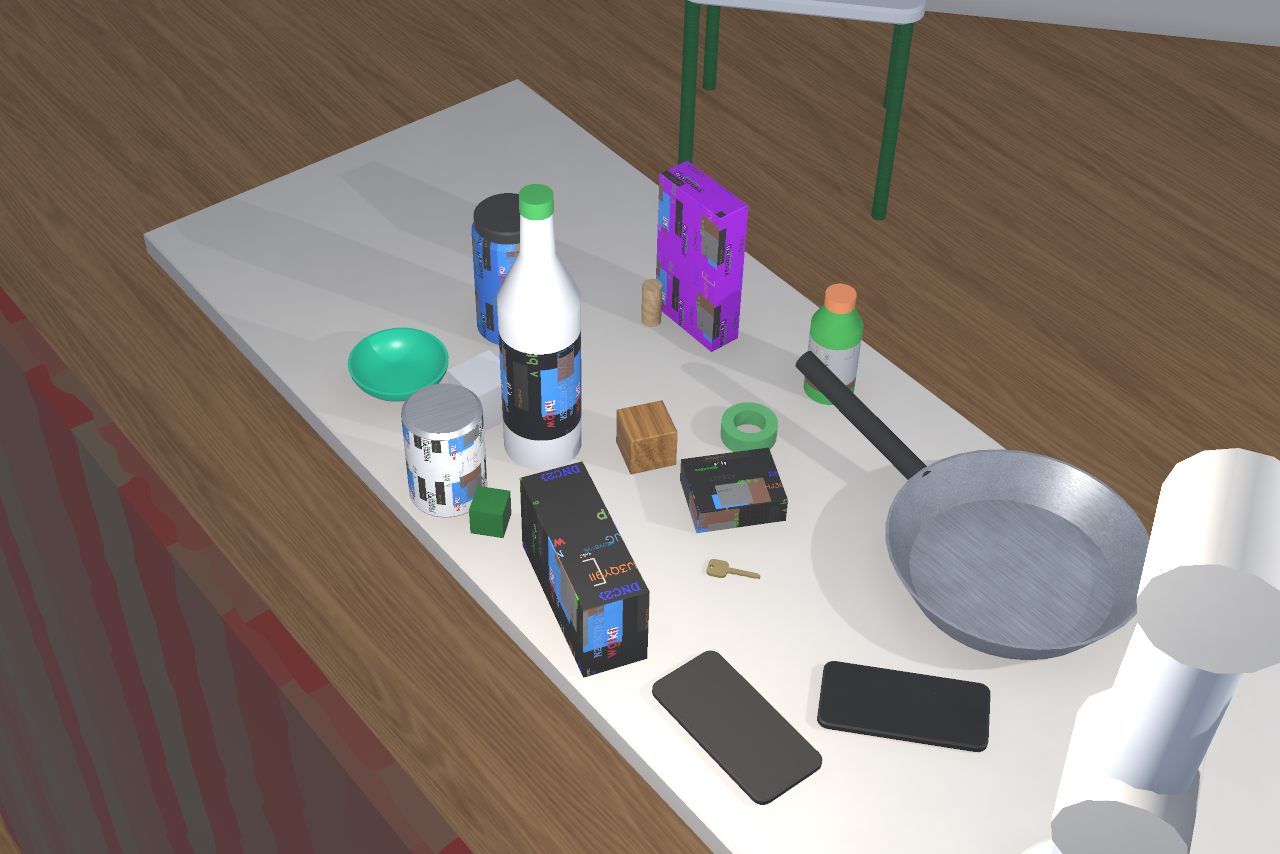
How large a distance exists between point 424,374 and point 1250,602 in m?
0.974

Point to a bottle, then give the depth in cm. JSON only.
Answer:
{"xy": [540, 344], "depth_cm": 157.3}

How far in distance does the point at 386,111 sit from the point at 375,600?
1.308 m

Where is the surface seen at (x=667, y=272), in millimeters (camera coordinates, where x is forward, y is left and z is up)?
(1812, -28, 160)

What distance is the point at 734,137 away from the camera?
355.8 centimetres

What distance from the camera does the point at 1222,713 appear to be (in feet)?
3.666

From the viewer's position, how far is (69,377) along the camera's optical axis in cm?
93.3

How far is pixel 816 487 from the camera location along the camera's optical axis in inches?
66.03

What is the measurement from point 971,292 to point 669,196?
1587mm

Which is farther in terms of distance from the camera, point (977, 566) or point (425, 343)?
point (425, 343)

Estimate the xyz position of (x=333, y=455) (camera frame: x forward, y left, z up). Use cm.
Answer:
(288.9, 50.6, -4.7)

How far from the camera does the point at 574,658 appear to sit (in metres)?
1.523

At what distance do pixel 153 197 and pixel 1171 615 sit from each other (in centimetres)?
272.1

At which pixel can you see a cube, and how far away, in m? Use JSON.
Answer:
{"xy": [646, 437], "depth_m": 1.655}

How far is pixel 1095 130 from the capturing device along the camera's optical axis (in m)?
3.601

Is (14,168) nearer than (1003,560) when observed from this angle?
No

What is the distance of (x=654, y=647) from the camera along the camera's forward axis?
153.5 cm

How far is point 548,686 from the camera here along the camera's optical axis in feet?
8.401

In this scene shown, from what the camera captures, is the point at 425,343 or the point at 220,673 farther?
the point at 425,343
